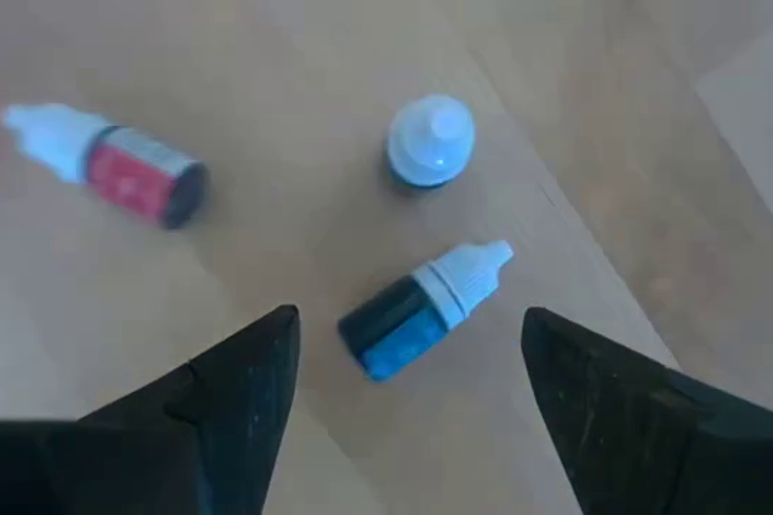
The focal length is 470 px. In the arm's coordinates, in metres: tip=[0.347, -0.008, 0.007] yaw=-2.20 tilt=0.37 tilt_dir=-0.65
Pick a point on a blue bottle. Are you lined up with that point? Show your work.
Blue bottle: at (420, 306)
Where the gripper would land: (415, 332)
Error right in the picture ≈ 0.000 m
Error up in the picture ≈ 0.006 m
Picture right, in the arm's axes = (cos(yaw), sin(yaw)) = (cos(-2.20), sin(-2.20)) = (-0.589, -0.808)
Picture up, in the arm's axes = (-sin(yaw), cos(yaw)) = (0.808, -0.589)
Move = error right × picture right + error up × picture up = 0.000 × (-0.589, -0.808) + 0.006 × (0.808, -0.589) = (0.005, -0.004) m
Goal = tip + move = (0.347, -0.008) + (0.005, -0.004) = (0.352, -0.012) m
Distance to move = √(0.005² + (-0.004)²) = 0.006 m
Lined up (within 0.02 m)? 0.006 < 0.02, so yes
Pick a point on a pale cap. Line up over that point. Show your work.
Pale cap: at (427, 140)
Where the gripper would land: (415, 332)
Error right in the picture ≈ 0.001 m
Error up in the picture ≈ 0.046 m
Picture right, in the arm's axes = (cos(yaw), sin(yaw)) = (cos(-2.20), sin(-2.20)) = (-0.589, -0.808)
Picture up, in the arm's axes = (-sin(yaw), cos(yaw)) = (0.808, -0.589)
Move = error right × picture right + error up × picture up = 0.001 × (-0.589, -0.808) + 0.046 × (0.808, -0.589) = (0.037, -0.028) m
Goal = tip + move = (0.347, -0.008) + (0.037, -0.028) = (0.384, -0.036) m
Distance to move = √(0.037² + (-0.028)²) = 0.046 m
Lined up before the move (within 0.02 m)? 0.046 ≥ 0.02, so no
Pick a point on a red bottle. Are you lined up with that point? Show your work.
Red bottle: at (109, 150)
Where the gripper would land: (415, 332)
Error right in the picture ≈ -0.074 m
Error up in the picture ≈ 0.044 m
Picture right, in the arm's axes = (cos(yaw), sin(yaw)) = (cos(-2.20), sin(-2.20)) = (-0.589, -0.808)
Picture up, in the arm's axes = (-sin(yaw), cos(yaw)) = (0.808, -0.589)
Move = error right × picture right + error up × picture up = -0.074 × (-0.589, -0.808) + 0.044 × (0.808, -0.589) = (0.079, 0.034) m
Goal = tip + move = (0.347, -0.008) + (0.079, 0.034) = (0.426, 0.026) m
Distance to move = √(0.079² + 0.034²) = 0.086 m
Lined up (within 0.02 m)? 0.086 ≥ 0.02, so no
